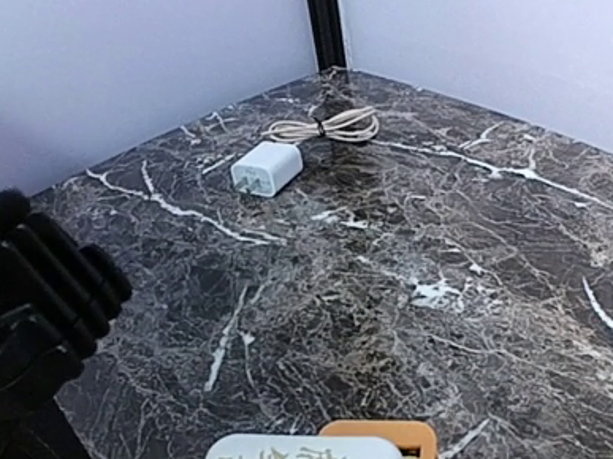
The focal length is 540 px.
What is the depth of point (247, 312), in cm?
32.7
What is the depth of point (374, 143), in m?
0.481
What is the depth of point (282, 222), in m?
0.399
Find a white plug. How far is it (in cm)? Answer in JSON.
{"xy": [271, 165], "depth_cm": 42.0}
